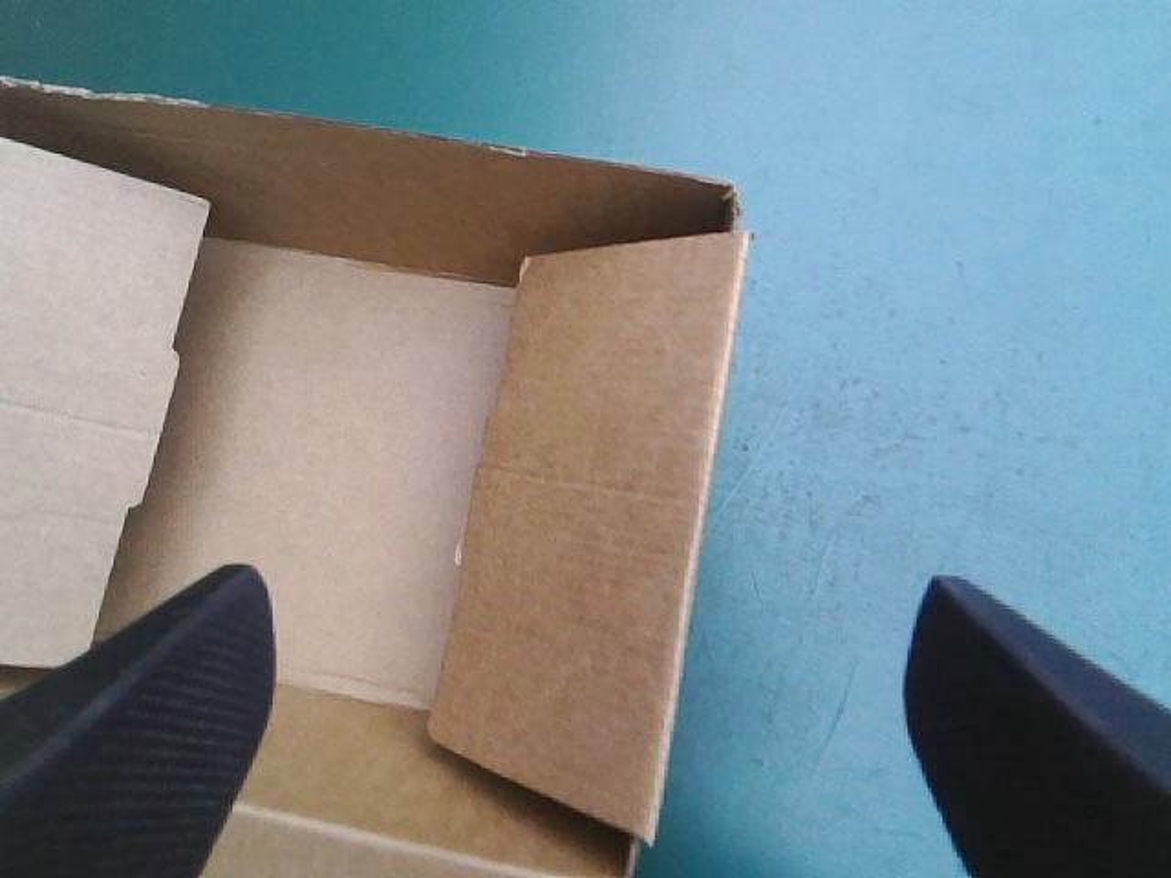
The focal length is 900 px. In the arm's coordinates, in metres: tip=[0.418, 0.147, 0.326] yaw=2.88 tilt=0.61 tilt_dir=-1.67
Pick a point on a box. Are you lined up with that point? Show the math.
Box: at (452, 348)
Where the gripper would land if lowered straight down: (649, 625)
Offset right in the image ~ -0.083 m
Offset up in the image ~ 0.111 m
Image right, in the arm's axes = (cos(yaw), sin(yaw)) = (cos(2.88), sin(2.88)) = (-0.966, 0.259)
Image up, in the arm's axes = (-sin(yaw), cos(yaw)) = (-0.259, -0.966)
Move = offset right * image right + offset up * image up = -0.083 * (-0.966, 0.259) + 0.111 * (-0.259, -0.966) = (0.051, -0.129) m
Goal = tip + move = (0.418, 0.147) + (0.051, -0.129) = (0.469, 0.018) m
Distance to move = sqrt(0.051**2 + (-0.129)**2) = 0.139 m
Lined up (within 0.02 m)? 0.139 >= 0.02, so no
